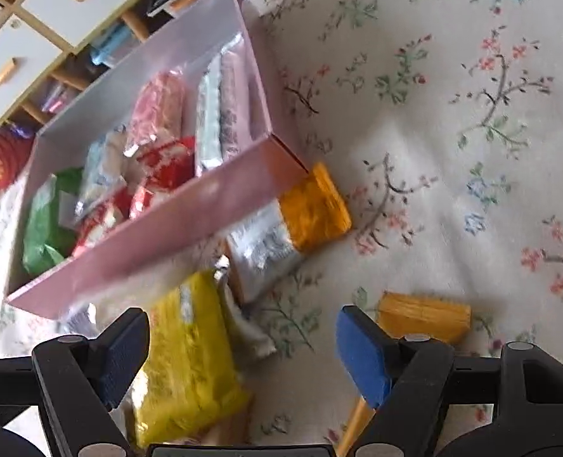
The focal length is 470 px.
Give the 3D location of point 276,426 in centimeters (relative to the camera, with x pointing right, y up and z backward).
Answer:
(-0.1, -9.0, -20.3)

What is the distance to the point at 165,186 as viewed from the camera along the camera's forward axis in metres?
0.28

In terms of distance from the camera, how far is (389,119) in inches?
9.59

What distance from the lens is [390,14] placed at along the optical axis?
0.910 feet

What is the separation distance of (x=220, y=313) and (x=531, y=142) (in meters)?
0.16

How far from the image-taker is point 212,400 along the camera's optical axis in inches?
7.27

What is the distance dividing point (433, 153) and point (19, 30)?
114.7cm

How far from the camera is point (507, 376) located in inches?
3.00

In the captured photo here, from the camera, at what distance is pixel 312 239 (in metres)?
0.23

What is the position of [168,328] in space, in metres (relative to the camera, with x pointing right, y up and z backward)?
(-0.053, -0.048, -0.216)

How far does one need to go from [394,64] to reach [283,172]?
92 millimetres

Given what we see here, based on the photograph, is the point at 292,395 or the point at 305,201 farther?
the point at 305,201

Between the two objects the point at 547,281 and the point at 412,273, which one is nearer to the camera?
the point at 547,281

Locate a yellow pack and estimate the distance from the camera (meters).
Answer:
(188, 359), 0.200 meters

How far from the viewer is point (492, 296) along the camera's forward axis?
0.571ft

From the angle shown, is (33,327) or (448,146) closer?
(448,146)

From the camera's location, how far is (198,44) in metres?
0.37

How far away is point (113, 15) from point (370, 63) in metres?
0.97
